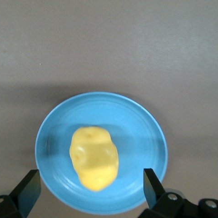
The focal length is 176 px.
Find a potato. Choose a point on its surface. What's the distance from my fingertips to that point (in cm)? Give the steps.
Where the fingertips would meet: pixel (92, 173), depth ≈ 16.4 cm
Potato: pixel (94, 157), depth ≈ 22.4 cm
Ahead = object depth - fingertip depth = 22.4 - 16.4 = 6.0 cm
Right of the fingertips ≈ -0.1 cm
Down from the fingertips ≈ 0.0 cm
Straight-line distance = √(ahead² + right² + down²) = √(6.0² + (-0.1)² + 0.0²) = 6.0 cm
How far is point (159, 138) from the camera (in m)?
0.248
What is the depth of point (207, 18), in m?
0.233
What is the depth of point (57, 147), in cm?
27.8
